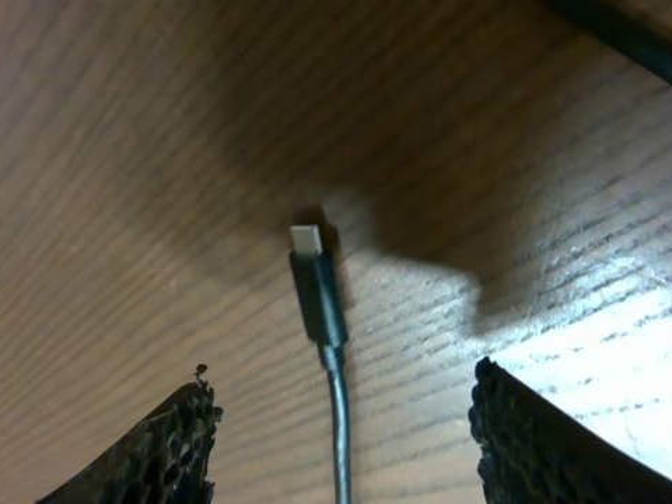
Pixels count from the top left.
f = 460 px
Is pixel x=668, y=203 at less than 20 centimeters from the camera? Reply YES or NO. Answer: YES.
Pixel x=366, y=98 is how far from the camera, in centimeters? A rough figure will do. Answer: Around 9 centimeters.
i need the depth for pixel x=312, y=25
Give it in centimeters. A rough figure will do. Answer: About 9 centimeters.
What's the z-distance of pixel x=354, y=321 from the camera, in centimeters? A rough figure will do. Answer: I'd say 12 centimeters.
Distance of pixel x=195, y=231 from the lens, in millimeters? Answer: That's 116 millimeters.
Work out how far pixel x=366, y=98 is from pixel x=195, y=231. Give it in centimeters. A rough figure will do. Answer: Around 6 centimeters.
